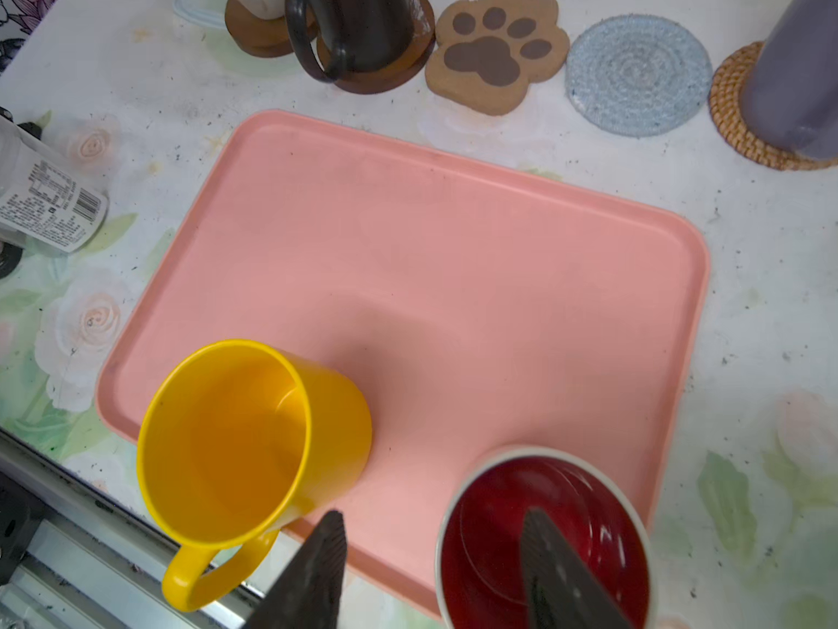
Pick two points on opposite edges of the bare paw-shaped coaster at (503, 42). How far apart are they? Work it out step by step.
Real size ≈ 11.3 cm
Edge pixels: (436, 30), (560, 67)
Size in the image = √((560 - 436)² + (67 - 30)²) = 129 px
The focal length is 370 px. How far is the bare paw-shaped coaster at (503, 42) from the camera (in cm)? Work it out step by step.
Distance from the camera = focal length × real size / size in the image = 370 × 11.3 / 129 = 32.4 cm
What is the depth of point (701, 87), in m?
0.272
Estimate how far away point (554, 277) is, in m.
0.254
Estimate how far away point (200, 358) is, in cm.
17.1
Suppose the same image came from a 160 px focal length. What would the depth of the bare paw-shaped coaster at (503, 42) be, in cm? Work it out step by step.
Distance from the camera = focal length × real size / size in the image = 160 × 11.3 / 129 = 14.0 cm
